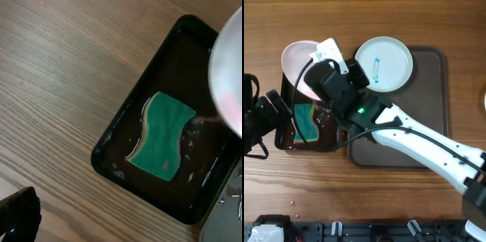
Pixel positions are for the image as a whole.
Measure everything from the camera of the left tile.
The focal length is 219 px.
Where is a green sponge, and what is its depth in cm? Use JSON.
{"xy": [161, 135], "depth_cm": 33.7}
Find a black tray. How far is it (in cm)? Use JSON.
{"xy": [109, 144], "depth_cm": 33.1}
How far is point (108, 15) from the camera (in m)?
0.344
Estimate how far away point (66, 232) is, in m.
0.315
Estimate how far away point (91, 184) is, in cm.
32.6
